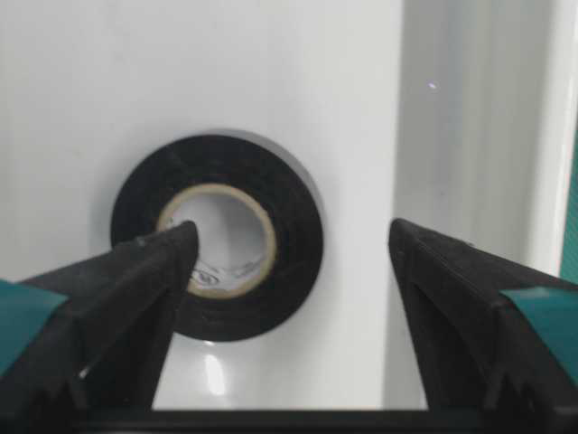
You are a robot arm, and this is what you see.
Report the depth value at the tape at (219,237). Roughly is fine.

19 centimeters

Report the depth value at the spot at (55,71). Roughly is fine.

19 centimeters

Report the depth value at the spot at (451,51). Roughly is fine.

16 centimeters

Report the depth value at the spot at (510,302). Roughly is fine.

9 centimeters

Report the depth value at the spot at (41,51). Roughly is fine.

19 centimeters

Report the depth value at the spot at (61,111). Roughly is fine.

19 centimeters

